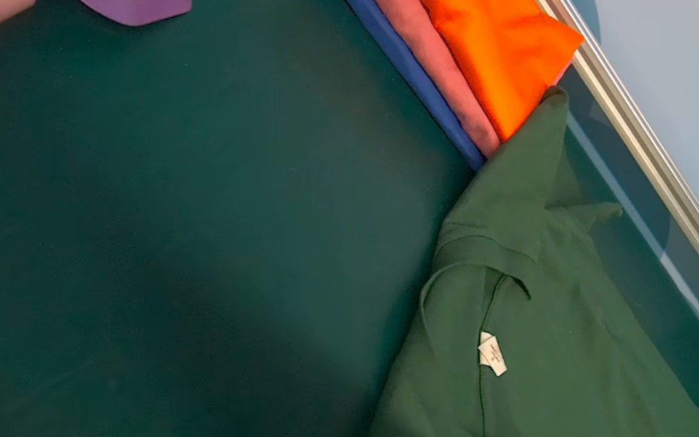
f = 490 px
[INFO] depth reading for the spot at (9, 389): 20.5 centimeters.
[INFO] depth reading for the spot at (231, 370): 25.1 centimeters.
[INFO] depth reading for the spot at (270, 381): 26.1 centimeters.
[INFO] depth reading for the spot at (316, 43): 36.4 centimeters.
